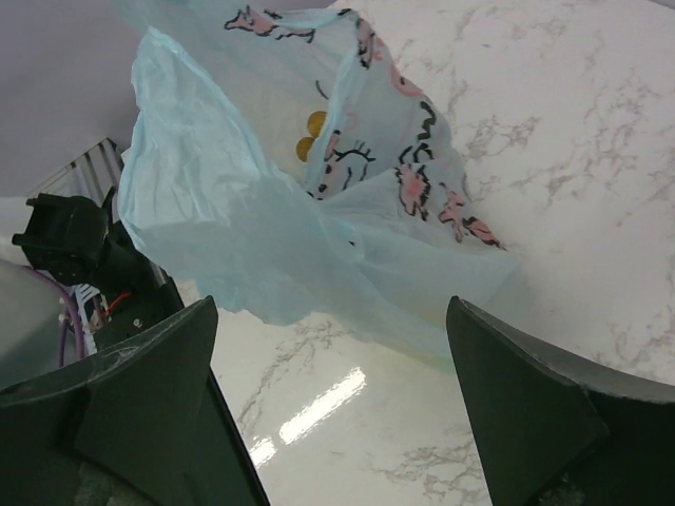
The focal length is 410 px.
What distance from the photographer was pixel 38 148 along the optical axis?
27.08 inches

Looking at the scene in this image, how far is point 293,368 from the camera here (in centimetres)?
43.9

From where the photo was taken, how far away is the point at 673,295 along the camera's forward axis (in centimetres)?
36.4

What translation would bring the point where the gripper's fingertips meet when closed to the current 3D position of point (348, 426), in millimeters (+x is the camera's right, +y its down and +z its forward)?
(14, 146, 247)

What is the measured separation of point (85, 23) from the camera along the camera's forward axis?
1.977 feet

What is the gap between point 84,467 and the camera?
0.238 feet

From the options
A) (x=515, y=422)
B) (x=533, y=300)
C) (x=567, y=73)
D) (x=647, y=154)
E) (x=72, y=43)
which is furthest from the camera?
(x=72, y=43)

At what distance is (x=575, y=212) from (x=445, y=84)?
9.71 inches

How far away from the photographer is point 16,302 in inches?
23.42

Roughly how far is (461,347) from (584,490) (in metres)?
0.066

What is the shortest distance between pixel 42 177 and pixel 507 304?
0.782 m

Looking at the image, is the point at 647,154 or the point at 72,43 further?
the point at 72,43

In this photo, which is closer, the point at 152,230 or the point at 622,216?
the point at 152,230

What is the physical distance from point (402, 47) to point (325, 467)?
1.859ft

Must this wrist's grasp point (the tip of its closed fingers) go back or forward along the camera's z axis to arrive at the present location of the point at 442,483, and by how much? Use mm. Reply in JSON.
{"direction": "forward", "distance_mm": 204}

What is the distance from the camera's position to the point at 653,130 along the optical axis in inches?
17.24

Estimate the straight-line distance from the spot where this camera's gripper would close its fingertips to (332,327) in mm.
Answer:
304

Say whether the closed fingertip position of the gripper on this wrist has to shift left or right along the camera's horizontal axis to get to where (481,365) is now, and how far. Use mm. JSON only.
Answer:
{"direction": "right", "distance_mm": 44}

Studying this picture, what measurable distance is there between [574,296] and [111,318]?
0.538m

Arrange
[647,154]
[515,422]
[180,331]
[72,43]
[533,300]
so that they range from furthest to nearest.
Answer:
1. [72,43]
2. [647,154]
3. [533,300]
4. [180,331]
5. [515,422]

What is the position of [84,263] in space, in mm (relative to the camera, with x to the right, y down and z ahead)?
(-277, 10, 451)

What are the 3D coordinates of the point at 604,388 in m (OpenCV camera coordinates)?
(0.047, 0.024, 0.072)

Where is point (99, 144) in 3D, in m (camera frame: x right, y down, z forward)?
(-0.420, -0.194, 0.726)

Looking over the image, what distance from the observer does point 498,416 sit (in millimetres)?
106

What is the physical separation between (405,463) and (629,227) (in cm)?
31.3

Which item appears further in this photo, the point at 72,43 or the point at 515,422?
the point at 72,43

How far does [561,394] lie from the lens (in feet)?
0.247
